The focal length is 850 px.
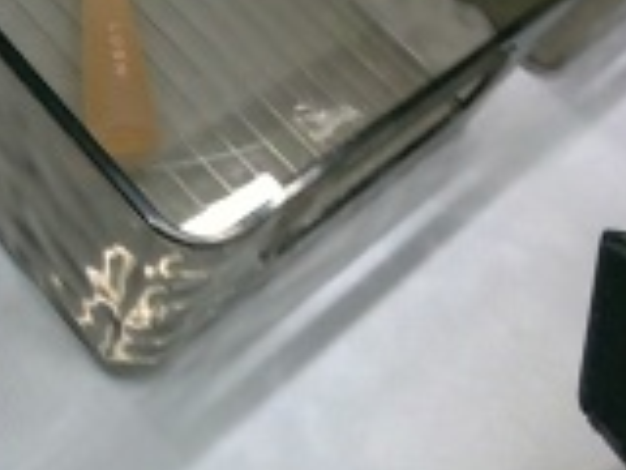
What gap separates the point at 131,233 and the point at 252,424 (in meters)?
0.080

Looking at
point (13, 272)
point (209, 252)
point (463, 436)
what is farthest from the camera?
point (463, 436)

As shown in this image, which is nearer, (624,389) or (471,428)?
(624,389)

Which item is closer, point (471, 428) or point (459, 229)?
point (471, 428)

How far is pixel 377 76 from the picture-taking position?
0.279 metres

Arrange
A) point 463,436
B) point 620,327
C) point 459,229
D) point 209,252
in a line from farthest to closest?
point 459,229
point 463,436
point 209,252
point 620,327

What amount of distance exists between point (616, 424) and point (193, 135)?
16.9 centimetres

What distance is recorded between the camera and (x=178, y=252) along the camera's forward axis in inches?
5.69

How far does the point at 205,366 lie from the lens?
0.707 feet

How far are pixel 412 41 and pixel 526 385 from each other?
0.384 feet

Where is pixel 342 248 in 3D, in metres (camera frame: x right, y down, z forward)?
(0.008, 0.004, 0.246)

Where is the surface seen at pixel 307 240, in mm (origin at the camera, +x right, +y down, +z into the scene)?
(-2, 2, 243)

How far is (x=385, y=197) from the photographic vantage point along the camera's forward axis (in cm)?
26.0

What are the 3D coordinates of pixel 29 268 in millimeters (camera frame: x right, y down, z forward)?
(-70, 8, 203)

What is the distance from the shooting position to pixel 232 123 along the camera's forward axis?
9.92 inches

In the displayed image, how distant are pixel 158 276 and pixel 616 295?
0.280 ft

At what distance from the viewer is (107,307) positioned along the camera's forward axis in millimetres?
181

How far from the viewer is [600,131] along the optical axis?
0.305 meters

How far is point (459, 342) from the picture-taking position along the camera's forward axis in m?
0.244

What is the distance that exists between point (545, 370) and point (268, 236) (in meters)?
0.112

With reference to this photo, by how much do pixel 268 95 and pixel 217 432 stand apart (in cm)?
10.6

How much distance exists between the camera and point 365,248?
0.816 feet

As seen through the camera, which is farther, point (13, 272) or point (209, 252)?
point (13, 272)
